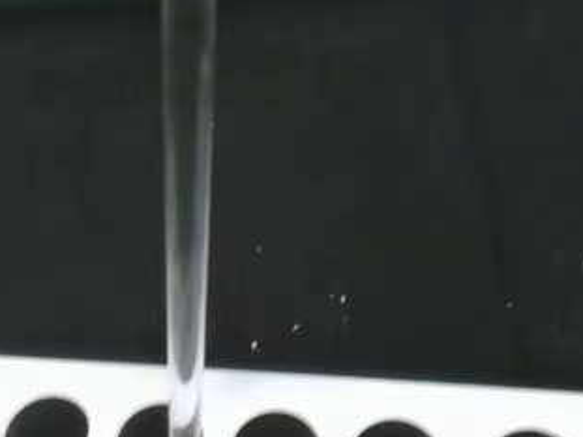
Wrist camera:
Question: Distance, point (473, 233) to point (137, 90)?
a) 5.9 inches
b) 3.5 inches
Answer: a)

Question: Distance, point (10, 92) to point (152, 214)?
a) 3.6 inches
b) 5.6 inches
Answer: a)

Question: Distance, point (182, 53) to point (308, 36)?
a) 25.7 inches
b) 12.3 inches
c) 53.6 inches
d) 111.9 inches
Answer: b)

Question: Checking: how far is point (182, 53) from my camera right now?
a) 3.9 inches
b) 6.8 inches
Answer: b)

